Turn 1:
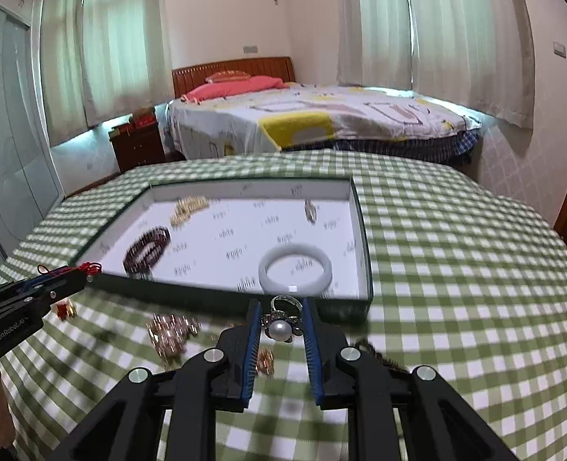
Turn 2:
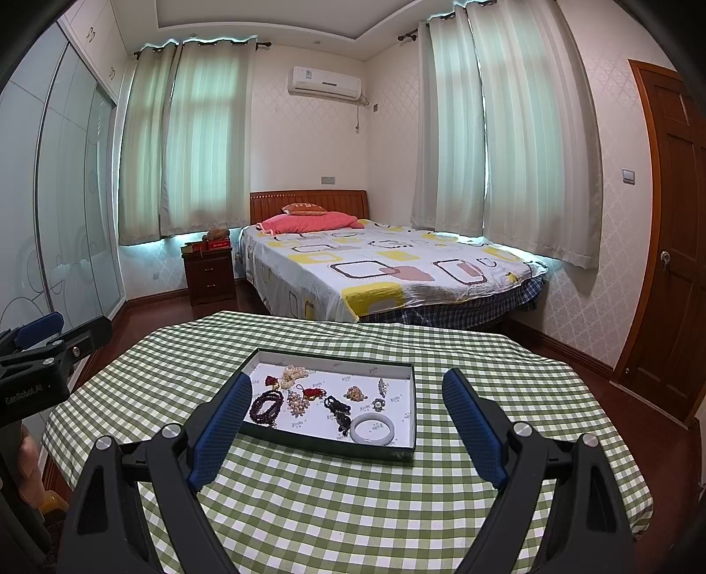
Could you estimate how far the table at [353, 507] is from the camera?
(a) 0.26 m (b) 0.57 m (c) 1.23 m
a
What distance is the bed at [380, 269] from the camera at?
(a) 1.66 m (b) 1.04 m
b
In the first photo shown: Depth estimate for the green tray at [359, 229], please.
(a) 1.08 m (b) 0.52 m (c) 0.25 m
c
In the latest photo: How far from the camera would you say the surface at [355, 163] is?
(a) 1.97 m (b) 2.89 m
b
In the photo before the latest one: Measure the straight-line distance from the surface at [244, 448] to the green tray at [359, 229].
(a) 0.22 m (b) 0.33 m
a
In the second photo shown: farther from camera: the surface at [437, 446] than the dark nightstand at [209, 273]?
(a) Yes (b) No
b
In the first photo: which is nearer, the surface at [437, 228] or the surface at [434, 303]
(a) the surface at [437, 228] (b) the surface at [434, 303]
b
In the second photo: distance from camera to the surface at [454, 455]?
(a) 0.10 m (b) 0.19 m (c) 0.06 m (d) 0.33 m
d
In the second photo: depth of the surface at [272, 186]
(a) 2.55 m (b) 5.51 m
a
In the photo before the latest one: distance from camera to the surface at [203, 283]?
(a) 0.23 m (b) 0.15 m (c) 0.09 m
a
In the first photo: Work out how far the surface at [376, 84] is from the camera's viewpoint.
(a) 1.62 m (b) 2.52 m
a
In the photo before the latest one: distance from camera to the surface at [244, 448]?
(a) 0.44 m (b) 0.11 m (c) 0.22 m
b
